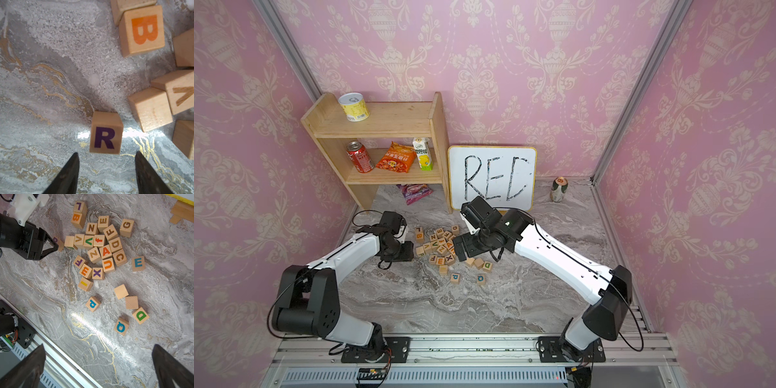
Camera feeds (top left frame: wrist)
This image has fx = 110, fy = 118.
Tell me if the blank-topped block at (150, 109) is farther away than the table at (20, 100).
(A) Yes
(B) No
(B)
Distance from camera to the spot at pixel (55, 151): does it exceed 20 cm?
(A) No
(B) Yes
(A)
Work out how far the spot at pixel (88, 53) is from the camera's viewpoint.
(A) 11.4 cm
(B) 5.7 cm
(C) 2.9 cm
(A)
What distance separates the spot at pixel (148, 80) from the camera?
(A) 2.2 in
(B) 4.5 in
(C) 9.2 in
(B)
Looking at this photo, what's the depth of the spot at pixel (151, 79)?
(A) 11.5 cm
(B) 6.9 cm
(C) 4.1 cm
(A)
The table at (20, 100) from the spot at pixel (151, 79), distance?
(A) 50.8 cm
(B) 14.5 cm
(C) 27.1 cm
(B)
